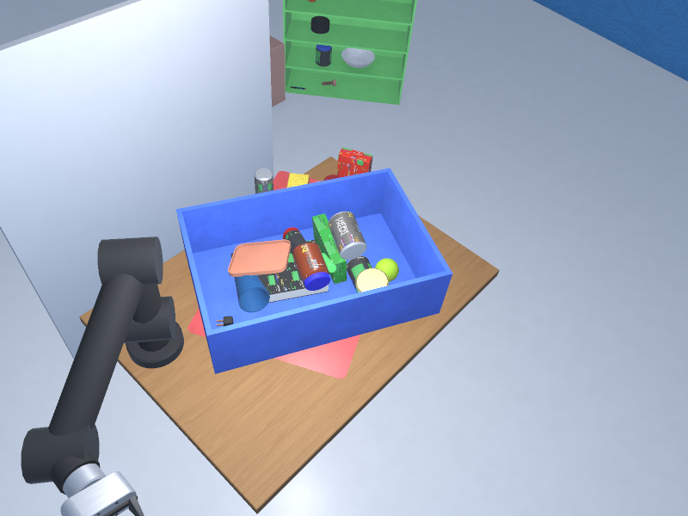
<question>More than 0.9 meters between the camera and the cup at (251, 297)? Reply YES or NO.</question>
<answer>YES</answer>
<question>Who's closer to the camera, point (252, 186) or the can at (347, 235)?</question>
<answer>the can at (347, 235)</answer>
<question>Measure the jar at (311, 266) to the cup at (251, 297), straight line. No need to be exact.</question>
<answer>roughly 0.2 meters</answer>
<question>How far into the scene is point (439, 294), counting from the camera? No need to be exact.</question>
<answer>roughly 1.5 meters</answer>
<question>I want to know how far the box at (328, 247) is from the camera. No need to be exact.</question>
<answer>roughly 1.6 meters</answer>
